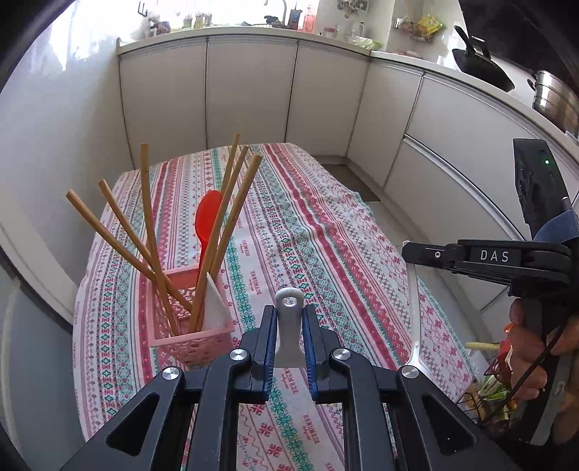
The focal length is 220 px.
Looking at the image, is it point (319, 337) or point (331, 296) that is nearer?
point (319, 337)

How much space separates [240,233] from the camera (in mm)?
387

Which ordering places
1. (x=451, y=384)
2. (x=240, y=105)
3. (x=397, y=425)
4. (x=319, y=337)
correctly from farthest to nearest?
(x=240, y=105) → (x=451, y=384) → (x=319, y=337) → (x=397, y=425)

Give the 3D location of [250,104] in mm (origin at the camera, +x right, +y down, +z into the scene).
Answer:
(-187, -694, 856)

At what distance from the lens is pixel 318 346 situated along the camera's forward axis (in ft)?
0.28

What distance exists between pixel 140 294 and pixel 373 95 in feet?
4.06

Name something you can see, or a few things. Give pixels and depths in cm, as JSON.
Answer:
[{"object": "red spoon", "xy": [207, 221], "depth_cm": 18.1}, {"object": "white flat handle", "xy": [288, 326], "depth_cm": 12.3}, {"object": "worktop", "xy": [326, 254], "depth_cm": 37.6}, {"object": "white utensil", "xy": [214, 308], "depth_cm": 17.8}]

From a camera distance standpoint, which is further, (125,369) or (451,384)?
(451,384)

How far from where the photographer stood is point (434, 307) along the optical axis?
0.33 metres

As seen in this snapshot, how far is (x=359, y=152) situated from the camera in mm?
1120

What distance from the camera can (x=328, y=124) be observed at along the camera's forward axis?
105.2 centimetres

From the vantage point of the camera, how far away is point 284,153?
0.62 m

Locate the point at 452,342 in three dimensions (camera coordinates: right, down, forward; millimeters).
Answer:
(276, 150, 284)

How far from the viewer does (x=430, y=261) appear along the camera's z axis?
0.16 meters

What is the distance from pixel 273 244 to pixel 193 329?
7.98 inches

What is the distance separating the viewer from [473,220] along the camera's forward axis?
0.58m

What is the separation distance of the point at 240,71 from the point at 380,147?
75.3cm

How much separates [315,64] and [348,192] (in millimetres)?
784
